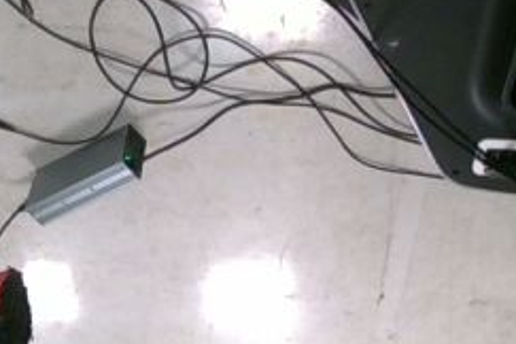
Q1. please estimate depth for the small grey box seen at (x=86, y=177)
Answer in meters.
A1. 1.337 m

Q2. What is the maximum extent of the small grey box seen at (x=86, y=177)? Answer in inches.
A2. 9.2 in

